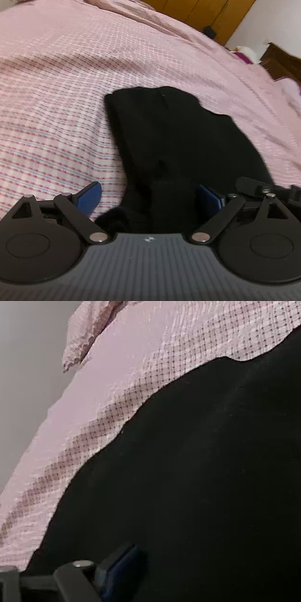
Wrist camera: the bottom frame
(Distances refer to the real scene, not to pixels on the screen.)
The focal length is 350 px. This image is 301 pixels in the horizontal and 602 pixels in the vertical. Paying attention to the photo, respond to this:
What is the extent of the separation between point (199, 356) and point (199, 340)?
0.031m

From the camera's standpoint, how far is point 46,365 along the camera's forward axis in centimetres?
203.0

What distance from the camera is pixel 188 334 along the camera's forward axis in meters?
0.389

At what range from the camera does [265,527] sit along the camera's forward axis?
107 millimetres

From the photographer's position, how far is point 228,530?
10.7 cm

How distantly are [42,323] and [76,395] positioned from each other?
1.623 m

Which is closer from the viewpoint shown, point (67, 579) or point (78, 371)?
point (67, 579)

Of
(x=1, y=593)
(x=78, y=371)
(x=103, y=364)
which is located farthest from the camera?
(x=78, y=371)

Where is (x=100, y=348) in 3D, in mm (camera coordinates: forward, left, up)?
(876, 136, 262)

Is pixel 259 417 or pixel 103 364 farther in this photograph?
pixel 103 364

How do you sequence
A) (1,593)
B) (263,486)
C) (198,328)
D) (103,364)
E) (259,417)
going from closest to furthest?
(1,593)
(263,486)
(259,417)
(198,328)
(103,364)

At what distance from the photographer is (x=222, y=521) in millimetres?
110

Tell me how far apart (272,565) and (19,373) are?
6.643 feet

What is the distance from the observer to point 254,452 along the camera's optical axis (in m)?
0.126

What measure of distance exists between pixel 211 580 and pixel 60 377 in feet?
6.894

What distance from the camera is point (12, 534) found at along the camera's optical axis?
1.547 ft

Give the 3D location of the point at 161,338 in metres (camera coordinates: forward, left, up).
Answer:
(0.488, -0.011, 0.161)

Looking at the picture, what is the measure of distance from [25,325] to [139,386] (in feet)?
6.260

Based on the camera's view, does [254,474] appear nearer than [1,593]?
No

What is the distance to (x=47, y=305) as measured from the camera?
2139 millimetres

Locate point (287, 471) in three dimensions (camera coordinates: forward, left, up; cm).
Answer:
(12.2, -5.0, -0.7)

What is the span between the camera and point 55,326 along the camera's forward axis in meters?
2.139

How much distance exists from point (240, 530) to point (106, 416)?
32.8 centimetres
